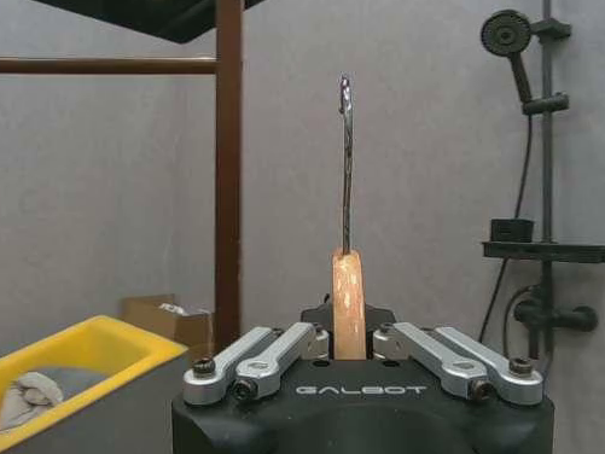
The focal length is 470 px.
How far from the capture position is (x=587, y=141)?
1.111 meters

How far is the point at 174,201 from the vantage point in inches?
94.69

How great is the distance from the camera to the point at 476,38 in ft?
4.362

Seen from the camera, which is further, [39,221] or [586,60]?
[39,221]

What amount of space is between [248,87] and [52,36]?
908mm

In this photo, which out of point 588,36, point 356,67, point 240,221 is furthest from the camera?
point 356,67

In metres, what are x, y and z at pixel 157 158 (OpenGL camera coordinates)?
(-0.708, 0.337, -2.358)

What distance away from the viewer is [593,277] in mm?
1101

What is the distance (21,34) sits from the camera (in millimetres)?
2109

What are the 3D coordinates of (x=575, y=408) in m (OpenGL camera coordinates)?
(0.662, -0.441, -1.133)

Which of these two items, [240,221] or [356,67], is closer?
[240,221]

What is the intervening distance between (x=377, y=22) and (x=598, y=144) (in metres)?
0.854

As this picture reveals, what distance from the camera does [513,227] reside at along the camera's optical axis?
1.142 meters

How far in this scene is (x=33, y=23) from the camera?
2.128 meters

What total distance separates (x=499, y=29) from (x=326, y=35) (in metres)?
0.868

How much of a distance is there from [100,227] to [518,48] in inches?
73.97

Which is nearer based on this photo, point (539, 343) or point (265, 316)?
point (539, 343)

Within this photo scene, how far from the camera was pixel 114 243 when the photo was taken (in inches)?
89.01

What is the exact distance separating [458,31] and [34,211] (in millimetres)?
1817

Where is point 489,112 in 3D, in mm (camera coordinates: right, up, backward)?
(526, 320, -1299)

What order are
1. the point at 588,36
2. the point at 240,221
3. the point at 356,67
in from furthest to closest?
the point at 356,67 → the point at 588,36 → the point at 240,221

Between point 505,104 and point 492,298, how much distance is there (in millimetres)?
533

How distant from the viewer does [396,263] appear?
1.545 m
